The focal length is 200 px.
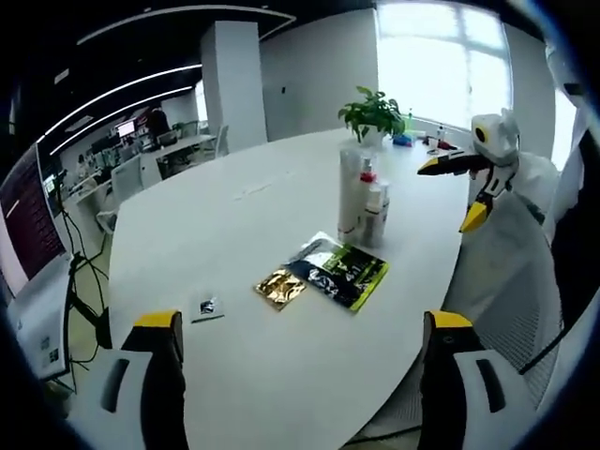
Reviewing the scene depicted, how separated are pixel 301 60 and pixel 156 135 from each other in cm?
306.0

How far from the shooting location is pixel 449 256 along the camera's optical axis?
327 millimetres

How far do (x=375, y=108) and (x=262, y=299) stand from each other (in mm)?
1058

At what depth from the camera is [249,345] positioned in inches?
8.93

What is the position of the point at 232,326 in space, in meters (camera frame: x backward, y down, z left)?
(-0.249, 0.147, 0.105)

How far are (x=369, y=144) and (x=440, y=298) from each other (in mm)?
985

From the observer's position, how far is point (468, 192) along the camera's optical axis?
562 mm

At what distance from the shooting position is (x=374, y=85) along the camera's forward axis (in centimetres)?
201.6

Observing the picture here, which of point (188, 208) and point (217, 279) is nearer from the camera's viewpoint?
point (217, 279)

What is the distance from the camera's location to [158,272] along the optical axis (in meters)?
0.333

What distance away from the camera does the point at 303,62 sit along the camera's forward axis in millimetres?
2441

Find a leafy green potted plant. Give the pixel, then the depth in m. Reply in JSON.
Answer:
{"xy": [372, 114], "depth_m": 0.897}

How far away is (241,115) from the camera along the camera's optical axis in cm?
254.4

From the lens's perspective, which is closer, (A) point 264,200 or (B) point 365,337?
(B) point 365,337

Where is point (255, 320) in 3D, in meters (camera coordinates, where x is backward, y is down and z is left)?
(-0.260, 0.137, 0.071)

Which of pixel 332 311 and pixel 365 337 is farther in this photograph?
pixel 332 311

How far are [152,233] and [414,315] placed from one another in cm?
64.6

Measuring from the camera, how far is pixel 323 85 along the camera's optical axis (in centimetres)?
247.6
